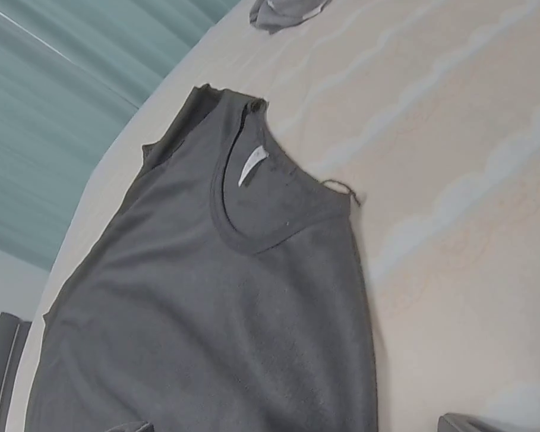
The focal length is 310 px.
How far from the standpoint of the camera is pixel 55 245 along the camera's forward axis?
215.3cm

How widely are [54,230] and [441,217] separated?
2.585 meters

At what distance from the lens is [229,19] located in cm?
94.3

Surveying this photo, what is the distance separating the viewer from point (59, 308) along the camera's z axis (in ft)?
1.674

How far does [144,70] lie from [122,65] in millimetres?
117

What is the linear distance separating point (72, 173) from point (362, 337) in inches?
85.83

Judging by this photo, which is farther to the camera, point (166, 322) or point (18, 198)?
point (18, 198)

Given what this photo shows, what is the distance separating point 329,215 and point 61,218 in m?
2.416

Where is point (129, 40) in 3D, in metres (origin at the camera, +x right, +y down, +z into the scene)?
(-0.688, -0.886, 1.390)

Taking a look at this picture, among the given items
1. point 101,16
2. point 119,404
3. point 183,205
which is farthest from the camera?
point 101,16

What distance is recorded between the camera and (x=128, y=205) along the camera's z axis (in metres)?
0.441

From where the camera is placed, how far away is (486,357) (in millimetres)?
75

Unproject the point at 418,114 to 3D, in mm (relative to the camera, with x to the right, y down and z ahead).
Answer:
(78, -56, 153)

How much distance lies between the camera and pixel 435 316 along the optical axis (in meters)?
0.095

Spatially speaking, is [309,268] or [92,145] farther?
[92,145]

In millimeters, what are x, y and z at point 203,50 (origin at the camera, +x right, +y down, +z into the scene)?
(-198, -495, 875)

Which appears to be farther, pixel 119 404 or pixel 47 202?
pixel 47 202

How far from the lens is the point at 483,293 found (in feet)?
0.286

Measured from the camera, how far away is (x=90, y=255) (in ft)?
1.551

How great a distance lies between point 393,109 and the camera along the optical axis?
0.169 meters

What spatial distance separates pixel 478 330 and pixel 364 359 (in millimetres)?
40

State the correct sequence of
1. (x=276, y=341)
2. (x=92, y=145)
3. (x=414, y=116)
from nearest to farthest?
(x=276, y=341) < (x=414, y=116) < (x=92, y=145)

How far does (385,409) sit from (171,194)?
29.2 cm
